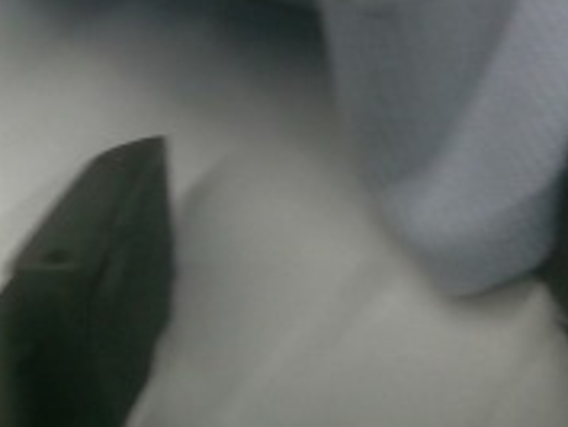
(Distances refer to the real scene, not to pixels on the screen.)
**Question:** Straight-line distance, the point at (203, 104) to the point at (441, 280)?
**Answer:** About 1.9 in.

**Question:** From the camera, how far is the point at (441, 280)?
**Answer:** About 4.2 in.

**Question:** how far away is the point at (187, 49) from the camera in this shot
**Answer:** About 4.8 in.

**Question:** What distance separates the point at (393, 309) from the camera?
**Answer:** About 4.2 in.

